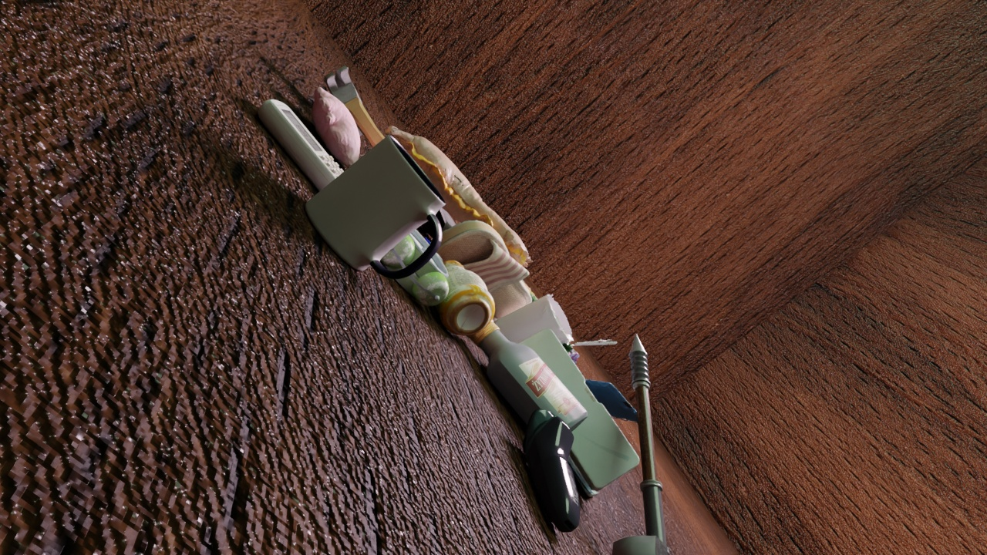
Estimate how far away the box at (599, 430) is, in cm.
87.2
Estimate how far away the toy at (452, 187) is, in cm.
106.5
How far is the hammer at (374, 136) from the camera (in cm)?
97.5
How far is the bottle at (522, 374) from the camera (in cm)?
81.0
